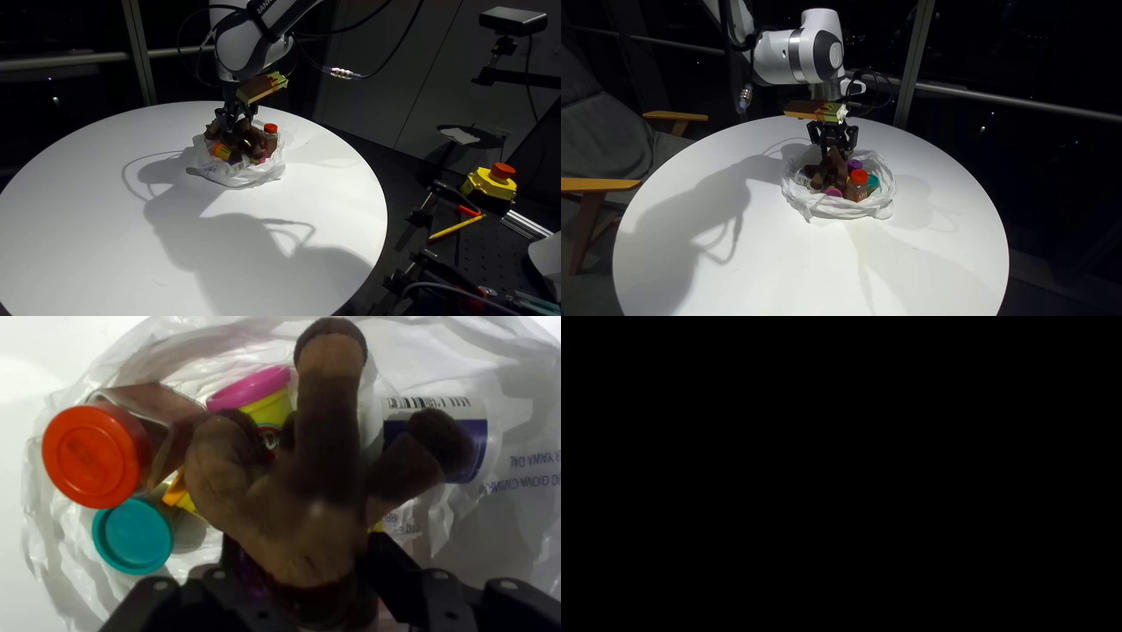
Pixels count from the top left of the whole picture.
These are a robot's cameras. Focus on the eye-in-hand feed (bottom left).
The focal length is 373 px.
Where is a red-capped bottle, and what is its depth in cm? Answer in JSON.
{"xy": [91, 456], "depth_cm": 15.3}
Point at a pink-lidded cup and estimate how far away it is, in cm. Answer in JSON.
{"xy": [261, 392], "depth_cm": 19.4}
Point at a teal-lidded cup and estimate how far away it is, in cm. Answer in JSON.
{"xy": [134, 535], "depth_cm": 22.2}
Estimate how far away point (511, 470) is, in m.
0.210
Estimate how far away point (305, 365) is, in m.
0.143
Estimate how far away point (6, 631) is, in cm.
35.6
